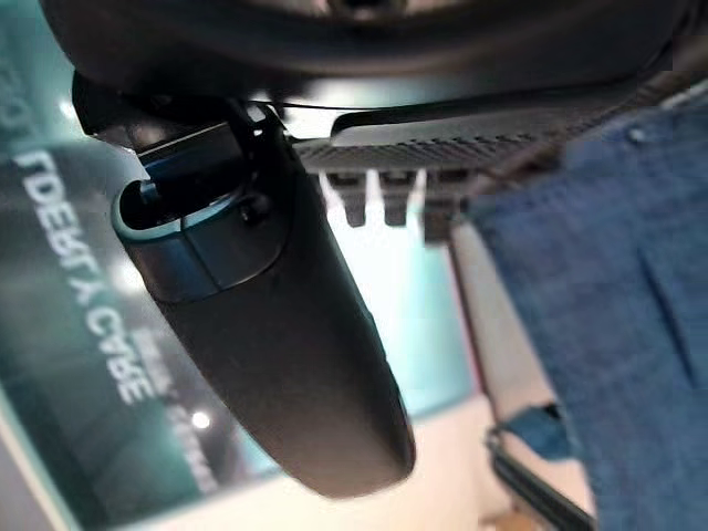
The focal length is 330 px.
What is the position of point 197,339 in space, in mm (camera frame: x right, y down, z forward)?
(-28, 11, 61)

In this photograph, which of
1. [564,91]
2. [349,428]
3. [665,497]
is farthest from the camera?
[665,497]

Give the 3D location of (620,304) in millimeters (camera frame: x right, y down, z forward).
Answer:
(190, 20, 235)

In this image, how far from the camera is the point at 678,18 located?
0.04 meters

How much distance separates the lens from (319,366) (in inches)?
2.61

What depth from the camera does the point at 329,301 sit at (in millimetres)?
63

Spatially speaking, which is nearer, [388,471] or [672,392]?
[388,471]

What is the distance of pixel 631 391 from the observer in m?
0.22

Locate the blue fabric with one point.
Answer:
[614, 333]

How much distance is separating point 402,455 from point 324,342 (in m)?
0.05

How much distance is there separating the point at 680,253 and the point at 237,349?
319mm

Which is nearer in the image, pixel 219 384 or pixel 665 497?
pixel 219 384

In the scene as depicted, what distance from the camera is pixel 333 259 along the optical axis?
0.209 ft

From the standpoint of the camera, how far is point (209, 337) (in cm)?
6.1

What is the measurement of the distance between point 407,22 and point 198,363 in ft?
0.21

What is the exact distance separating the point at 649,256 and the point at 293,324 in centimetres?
29.1

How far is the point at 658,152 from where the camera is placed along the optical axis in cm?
26.0

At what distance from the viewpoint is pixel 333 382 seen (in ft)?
0.23
